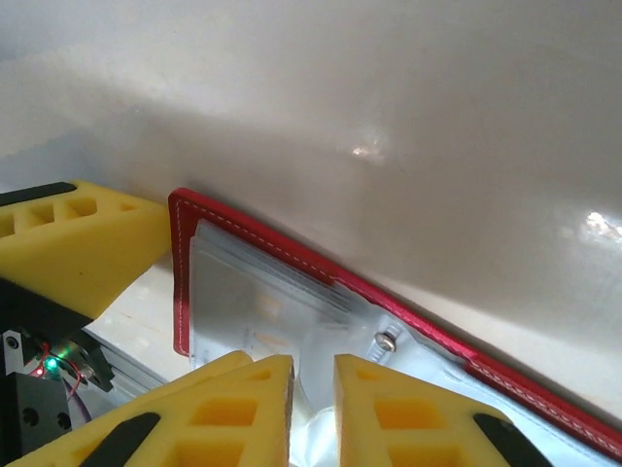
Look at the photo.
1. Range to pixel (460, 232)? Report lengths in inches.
3.3 inches
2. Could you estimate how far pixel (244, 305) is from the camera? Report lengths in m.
0.142 meters
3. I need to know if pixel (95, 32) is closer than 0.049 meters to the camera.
no
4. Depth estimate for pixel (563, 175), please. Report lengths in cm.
6.8 centimeters
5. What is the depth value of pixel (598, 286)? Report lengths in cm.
7.6 centimeters
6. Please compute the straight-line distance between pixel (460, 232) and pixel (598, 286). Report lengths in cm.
2.8 centimeters
